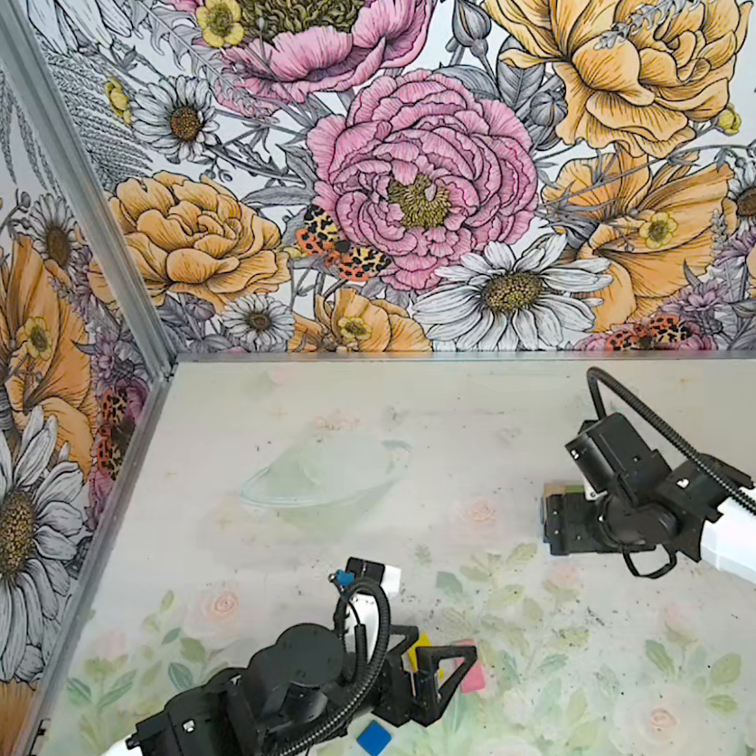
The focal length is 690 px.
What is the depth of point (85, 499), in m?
1.035
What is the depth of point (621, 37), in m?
0.871
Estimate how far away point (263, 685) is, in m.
0.519
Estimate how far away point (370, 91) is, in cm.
92.0
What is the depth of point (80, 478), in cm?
101.6
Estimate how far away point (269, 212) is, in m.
1.063
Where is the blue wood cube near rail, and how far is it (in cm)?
(374, 739), 82.1 cm
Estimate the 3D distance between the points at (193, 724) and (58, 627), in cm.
54.8
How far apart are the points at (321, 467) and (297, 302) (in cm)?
30.5
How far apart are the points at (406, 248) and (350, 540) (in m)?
0.470
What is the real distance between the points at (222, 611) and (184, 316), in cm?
54.9
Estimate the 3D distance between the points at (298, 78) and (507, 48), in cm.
27.6
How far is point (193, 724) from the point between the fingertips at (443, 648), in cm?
25.9
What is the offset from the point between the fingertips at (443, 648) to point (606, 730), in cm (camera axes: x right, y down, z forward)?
19.4, 13.8, 11.8
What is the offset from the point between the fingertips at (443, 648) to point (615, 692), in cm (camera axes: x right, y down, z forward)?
21.2, 10.4, 14.7
